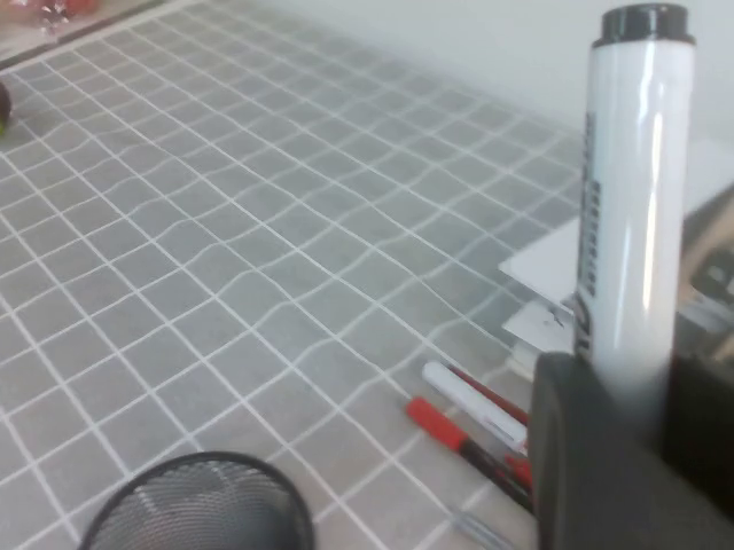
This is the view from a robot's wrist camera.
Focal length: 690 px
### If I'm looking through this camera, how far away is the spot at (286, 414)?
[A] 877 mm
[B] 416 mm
B

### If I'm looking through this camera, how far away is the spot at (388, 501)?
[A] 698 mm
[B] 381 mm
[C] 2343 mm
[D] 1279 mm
B

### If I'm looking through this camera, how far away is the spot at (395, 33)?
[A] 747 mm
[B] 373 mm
A

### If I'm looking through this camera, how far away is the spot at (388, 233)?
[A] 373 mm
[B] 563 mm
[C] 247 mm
B

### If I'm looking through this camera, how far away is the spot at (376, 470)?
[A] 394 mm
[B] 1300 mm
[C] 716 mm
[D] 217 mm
A

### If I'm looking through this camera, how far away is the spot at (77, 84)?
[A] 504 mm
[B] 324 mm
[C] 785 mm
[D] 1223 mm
C

